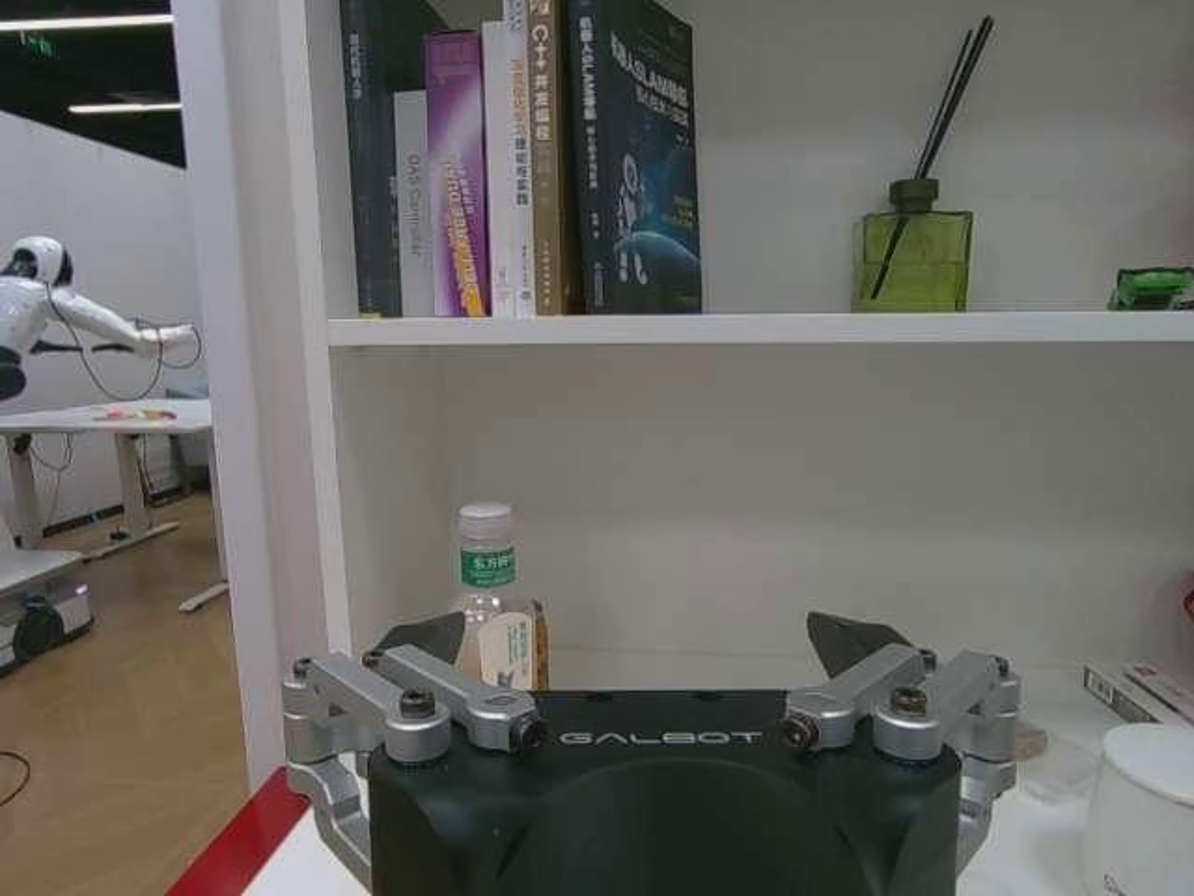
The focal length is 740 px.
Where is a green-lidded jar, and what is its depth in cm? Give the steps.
Pixel: (915, 252)
Edge pixels: (860, 243), (968, 250)
Size in pixels = sqrt((968 - 860)^2 + (250 - 243)^2) = 108 px
Actual size ≈ 9.1 cm
Depth = focal length * actual size / size in pixels = 740 * 9.1 / 108 = 62.4 cm
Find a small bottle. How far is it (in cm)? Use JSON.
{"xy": [499, 652], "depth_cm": 54.7}
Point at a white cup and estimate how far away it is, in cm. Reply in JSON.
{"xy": [1138, 848], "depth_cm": 39.8}
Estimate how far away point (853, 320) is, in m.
0.46
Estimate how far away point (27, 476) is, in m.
3.28
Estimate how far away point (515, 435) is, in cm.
75.2
